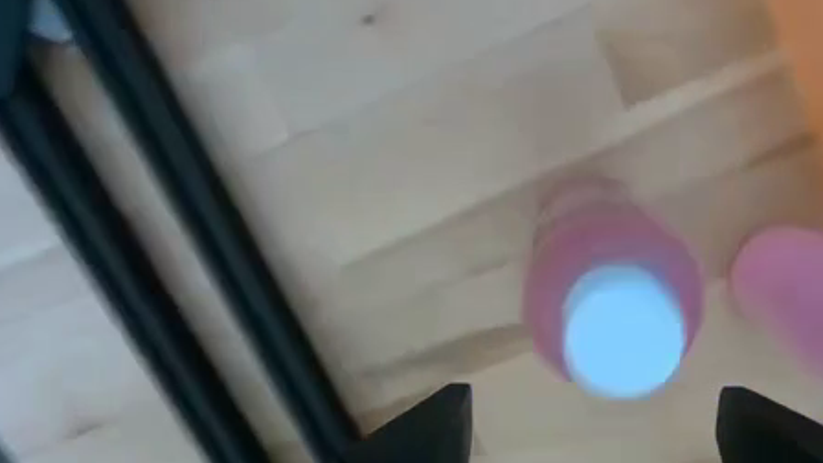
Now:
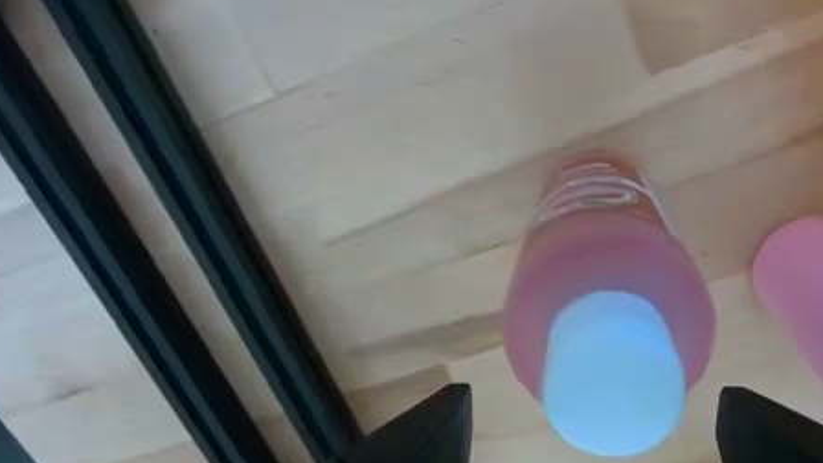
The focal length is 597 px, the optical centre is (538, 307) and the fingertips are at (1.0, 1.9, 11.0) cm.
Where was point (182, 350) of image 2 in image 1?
[201, 381]
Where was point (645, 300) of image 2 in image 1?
[646, 270]
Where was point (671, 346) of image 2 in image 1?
[669, 303]
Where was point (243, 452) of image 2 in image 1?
out of view
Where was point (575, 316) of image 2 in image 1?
[587, 286]
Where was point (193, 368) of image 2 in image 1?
[212, 398]
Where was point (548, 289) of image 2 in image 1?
[560, 268]
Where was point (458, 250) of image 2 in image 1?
[463, 271]
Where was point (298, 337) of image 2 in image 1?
[312, 363]
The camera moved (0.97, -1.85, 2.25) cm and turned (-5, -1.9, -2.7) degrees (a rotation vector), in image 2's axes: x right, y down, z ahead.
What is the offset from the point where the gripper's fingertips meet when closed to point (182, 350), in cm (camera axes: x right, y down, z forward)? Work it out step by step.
Match in image 1: (201, 381)
Lens distortion: small
Without the rotation = (201, 381) rotated by (5, 1.9, 2.7) degrees = (227, 313)
Disparity in x = 227 - 182 = 45 px
Pixels from centre = 227 - 538 = -311 px
Depth = (focal length * move right - pixels from centre * move ahead) / disparity = (597 * 0.97 - (-311) * 2.25) / 45 = (579.09 - (-699.75)) / 45 = 1278.84 / 45 = 28.4 cm
Right of the camera ~ -17.1 cm
Down from the camera ~ 2.1 cm
Offset = (right, down, depth) - fingertips = (-17.1, 2.1, 28.4) - (1.0, 1.9, 11.0) = (-18.1, 0.2, 17.4) cm
Would closing now pinch that exact spot? no
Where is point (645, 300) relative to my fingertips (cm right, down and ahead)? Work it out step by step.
Match in image 1: (646, 270)
Lens distortion: small
Without the rotation = (646, 270) rotated by (5, 1.9, 2.7) degrees = (671, 223)
Disparity in y = 223 - 300 = -77 px
Pixels from centre = 223 - 307 = -84 px
Depth = (focal length * move down - pixels from centre * move ahead) / disparity = (597 * (-1.85) - (-84) * 2.25) / (-77) = (-1104.45 - (-189)) / (-77) = -915.45 / (-77) = 11.9 cm
Right of the camera = (x - centre x) * depth / focal length = (645 - 538) * 11.9 / 597 = 2.1 cm
Down from the camera = (y - centre y) * depth / focal length = (300 - 307) * 11.9 / 597 = -0.1 cm
Offset = (right, down, depth) - fingertips = (2.1, -0.1, 11.9) - (1.0, 1.9, 11.0) = (1.1, -2.0, 0.9) cm
Would closing now pinch that exact spot? maybe
